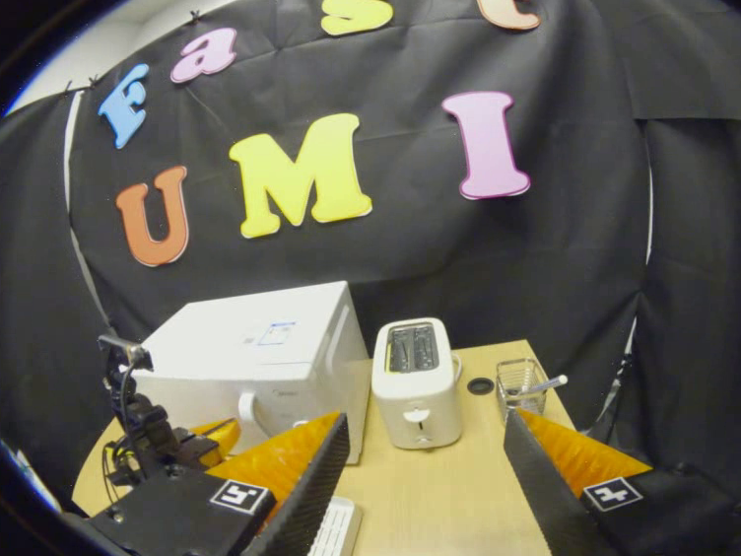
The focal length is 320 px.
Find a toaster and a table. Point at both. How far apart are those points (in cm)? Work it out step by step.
Toaster: at (416, 396), depth ~ 42.3 cm
Table: at (431, 524), depth ~ 33.5 cm
Gap in the image plane ~ 20.8 cm
Depth gap = 42.3 - 33.5 = 8.8 cm
Total distance = sqrt(gap in the image plane**2 + depth gap**2) = sqrt(20.8**2 + 8.8**2) = 22.6 cm
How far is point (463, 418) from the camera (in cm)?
54.4
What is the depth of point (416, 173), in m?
0.708
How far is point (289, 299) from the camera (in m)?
0.565
